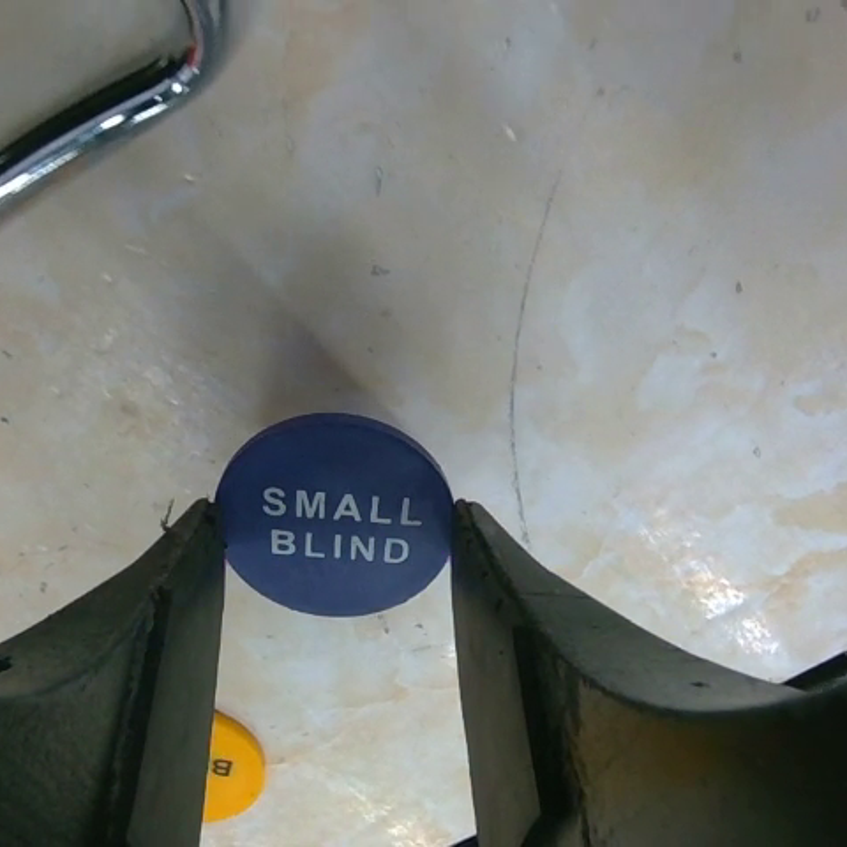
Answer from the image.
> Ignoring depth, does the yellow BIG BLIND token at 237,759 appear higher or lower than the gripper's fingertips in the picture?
Lower
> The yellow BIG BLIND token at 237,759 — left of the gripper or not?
Yes
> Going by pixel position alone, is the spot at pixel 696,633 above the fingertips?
No
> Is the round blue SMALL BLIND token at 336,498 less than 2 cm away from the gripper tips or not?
Yes
